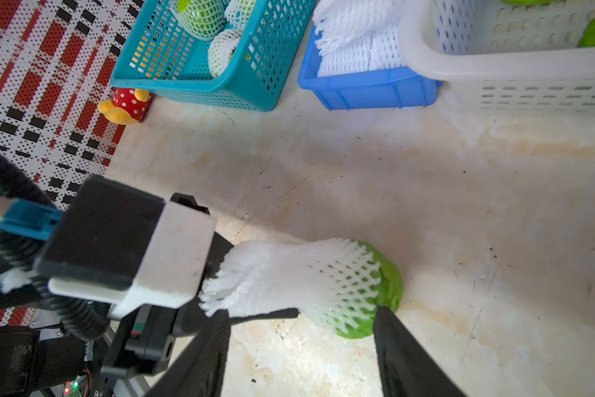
Give the end-effector-frame move to the white basket near (474, 42), all three parts. Give it in mm. Answer in JSON. Positive means right and up and forward.
Answer: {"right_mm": 159, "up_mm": 101, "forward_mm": 189}
